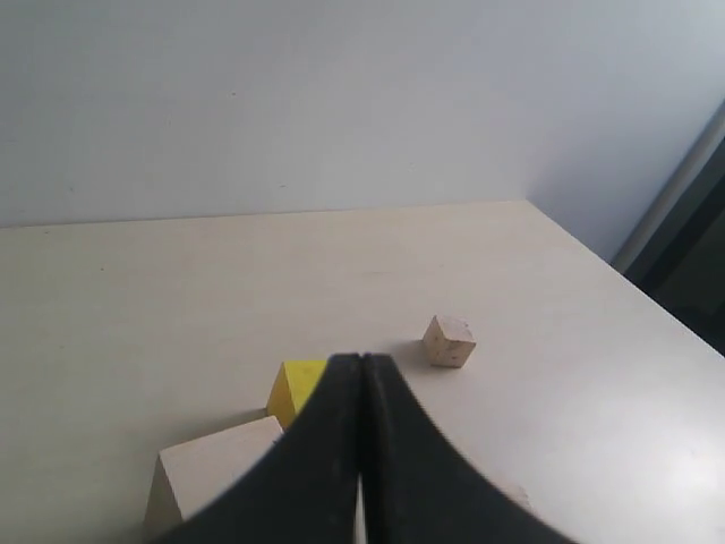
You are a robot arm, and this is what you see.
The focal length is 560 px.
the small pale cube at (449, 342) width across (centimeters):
6
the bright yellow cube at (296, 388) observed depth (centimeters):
44
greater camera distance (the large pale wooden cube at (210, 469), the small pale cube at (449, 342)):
small pale cube
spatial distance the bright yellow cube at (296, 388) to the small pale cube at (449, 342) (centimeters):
21
